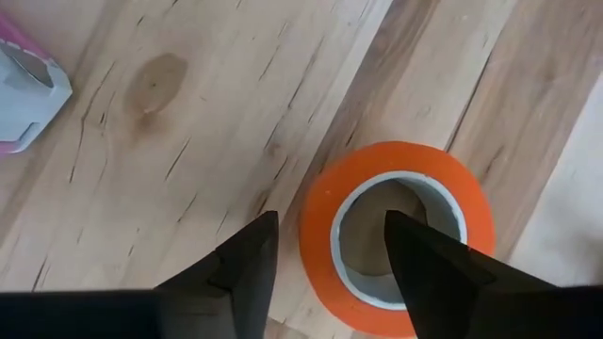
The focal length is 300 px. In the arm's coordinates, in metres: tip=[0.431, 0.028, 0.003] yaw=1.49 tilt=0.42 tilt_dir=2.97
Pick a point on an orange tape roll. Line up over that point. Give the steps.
Orange tape roll: pixel (317, 234)
Going straight down, the gripper lands at: (335, 221)
Error right in the picture: about -0.008 m
Error up in the picture: about -0.004 m
Picture right, in the arm's axes = (cos(yaw), sin(yaw)) = (cos(1.49), sin(1.49)) = (0.081, 0.997)
Picture up, in the arm's axes = (-sin(yaw), cos(yaw)) = (-0.997, 0.081)
Move = error right * picture right + error up * picture up = -0.008 * (0.081, 0.997) + (-0.004) * (-0.997, 0.081) = (0.003, -0.008) m
Goal = tip + move = (0.431, 0.028) + (0.003, -0.008) = (0.434, 0.020) m
Distance to move = sqrt(0.003^2 + (-0.008)^2) = 0.009 m
Lined up before moving (within 0.02 m)? 0.009 < 0.02, so yes
